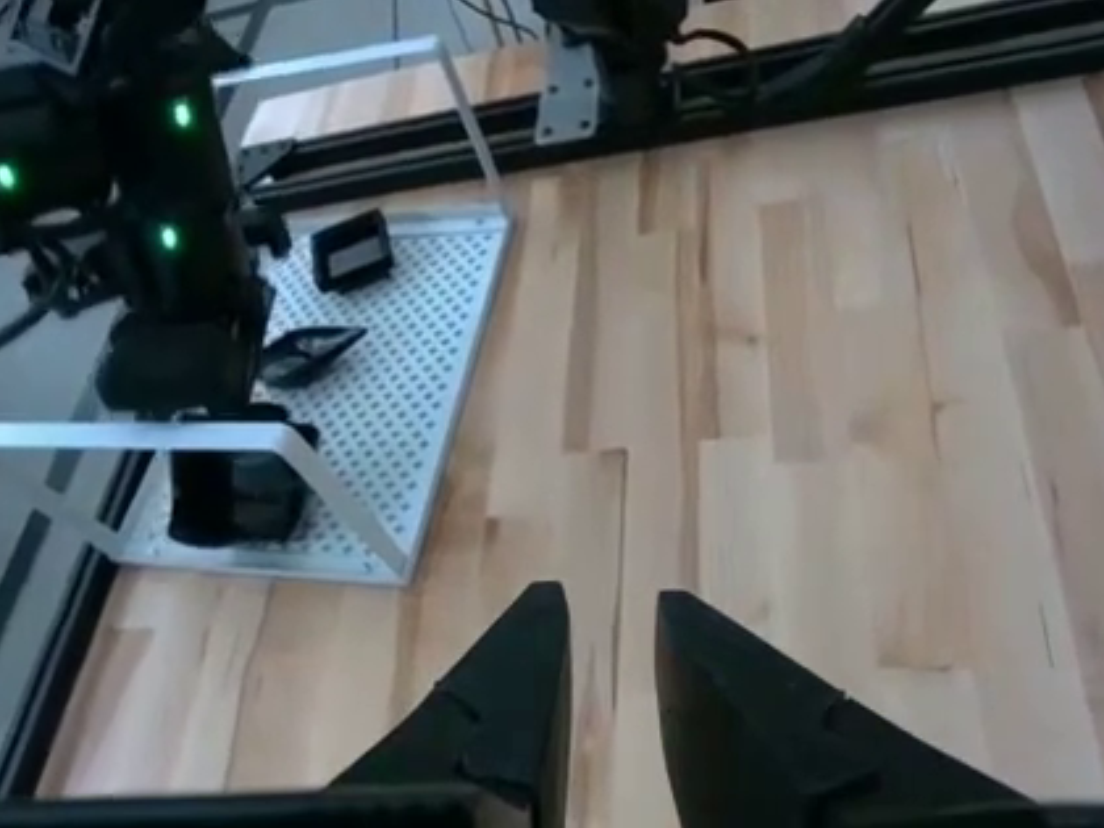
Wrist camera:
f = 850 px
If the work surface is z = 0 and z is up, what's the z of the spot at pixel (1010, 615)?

~0.0 centimeters

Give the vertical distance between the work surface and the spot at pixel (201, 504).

~4.7 centimeters

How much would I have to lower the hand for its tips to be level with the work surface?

~33.5 centimeters

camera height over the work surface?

~43.7 centimeters

